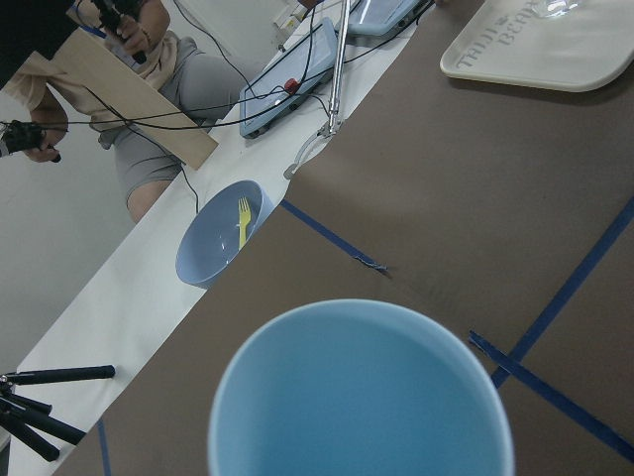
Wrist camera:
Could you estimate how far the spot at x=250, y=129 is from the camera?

1045mm

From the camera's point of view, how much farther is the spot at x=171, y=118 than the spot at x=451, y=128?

588mm

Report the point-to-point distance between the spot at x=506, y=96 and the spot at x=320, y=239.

254mm

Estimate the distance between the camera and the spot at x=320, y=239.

551mm

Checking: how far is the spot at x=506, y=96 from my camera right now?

481mm

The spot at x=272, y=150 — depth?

973mm

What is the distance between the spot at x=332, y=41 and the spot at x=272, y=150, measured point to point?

271mm

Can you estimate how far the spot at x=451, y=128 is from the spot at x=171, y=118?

786mm

